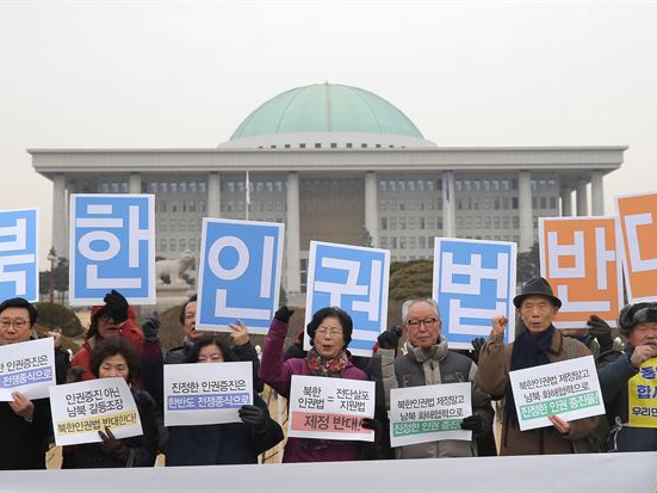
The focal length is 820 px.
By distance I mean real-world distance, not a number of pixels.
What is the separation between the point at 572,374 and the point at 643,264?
5.60 feet

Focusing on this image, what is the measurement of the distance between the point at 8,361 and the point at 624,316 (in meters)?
3.50

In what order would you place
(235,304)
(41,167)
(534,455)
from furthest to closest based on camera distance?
(41,167) → (235,304) → (534,455)

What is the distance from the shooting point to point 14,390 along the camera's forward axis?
4.55 meters

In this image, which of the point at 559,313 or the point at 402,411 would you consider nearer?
the point at 402,411

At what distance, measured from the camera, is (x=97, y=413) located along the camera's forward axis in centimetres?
443

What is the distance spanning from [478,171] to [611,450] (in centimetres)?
7523

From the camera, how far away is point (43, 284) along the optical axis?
59544mm

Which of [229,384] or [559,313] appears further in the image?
[559,313]

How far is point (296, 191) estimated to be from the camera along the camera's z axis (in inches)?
3074

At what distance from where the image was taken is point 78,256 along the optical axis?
19.6 ft

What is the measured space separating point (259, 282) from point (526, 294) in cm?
197

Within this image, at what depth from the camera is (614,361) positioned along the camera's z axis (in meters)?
4.64

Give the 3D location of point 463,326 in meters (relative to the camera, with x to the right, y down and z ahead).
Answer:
(0.97, 0.57, 5.91)

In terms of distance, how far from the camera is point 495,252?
6081 millimetres

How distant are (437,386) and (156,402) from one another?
68.3 inches

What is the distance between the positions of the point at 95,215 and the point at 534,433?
11.3 feet

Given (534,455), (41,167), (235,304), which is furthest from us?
(41,167)

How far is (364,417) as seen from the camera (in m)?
4.54

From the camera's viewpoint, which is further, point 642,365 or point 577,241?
point 577,241

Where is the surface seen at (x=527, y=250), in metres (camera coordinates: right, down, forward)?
(19.05, 0.34, 78.56)

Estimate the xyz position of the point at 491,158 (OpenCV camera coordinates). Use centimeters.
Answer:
(1504, -812, 7563)

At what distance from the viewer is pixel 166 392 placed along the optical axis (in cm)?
455
